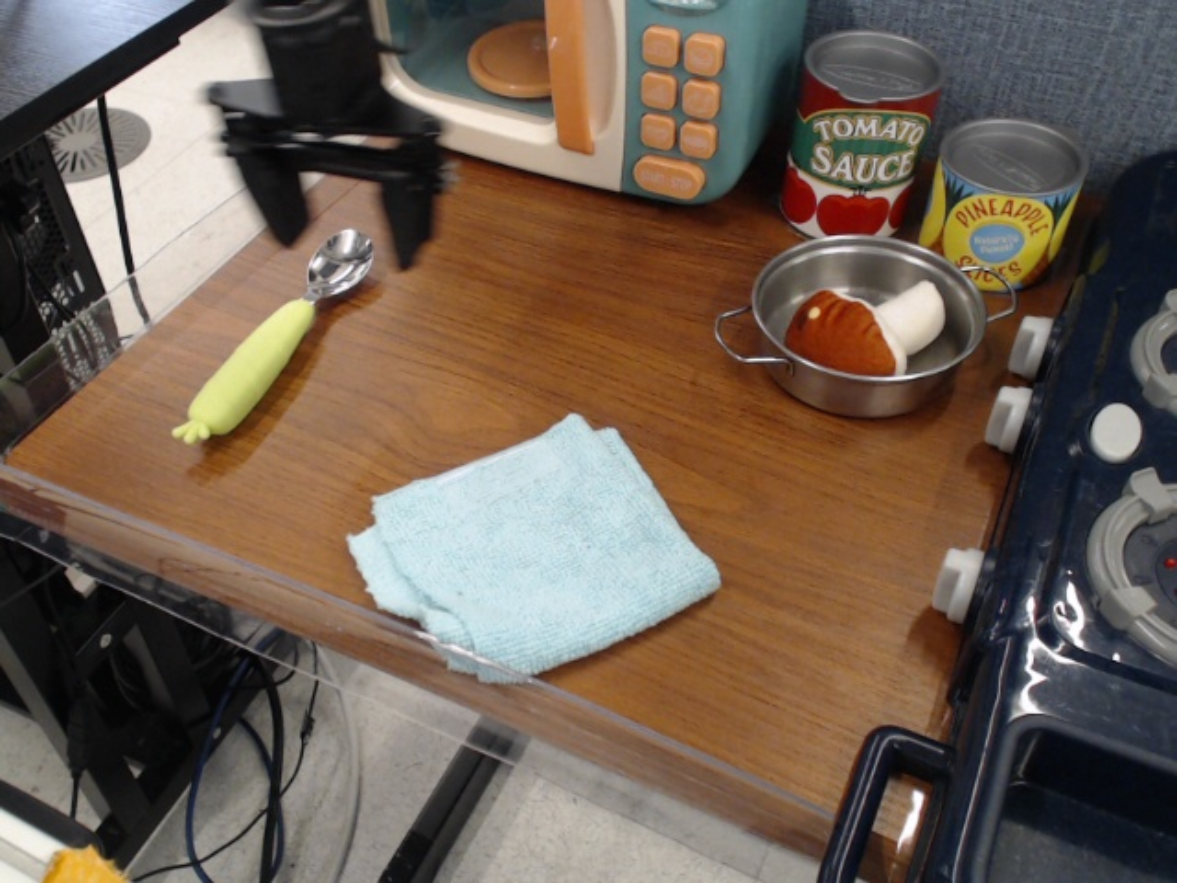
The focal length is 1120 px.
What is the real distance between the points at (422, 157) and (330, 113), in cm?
3.8
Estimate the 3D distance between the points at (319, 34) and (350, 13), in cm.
1.3
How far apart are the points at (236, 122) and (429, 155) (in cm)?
8.4
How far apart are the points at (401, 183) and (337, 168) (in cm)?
3.6
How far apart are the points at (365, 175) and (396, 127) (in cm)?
3.1
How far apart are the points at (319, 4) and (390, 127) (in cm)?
5.1
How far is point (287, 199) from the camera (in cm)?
47.5
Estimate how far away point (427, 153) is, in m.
0.433
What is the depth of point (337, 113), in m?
0.422
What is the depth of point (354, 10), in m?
0.402
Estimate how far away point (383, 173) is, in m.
0.436
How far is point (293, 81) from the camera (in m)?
0.418
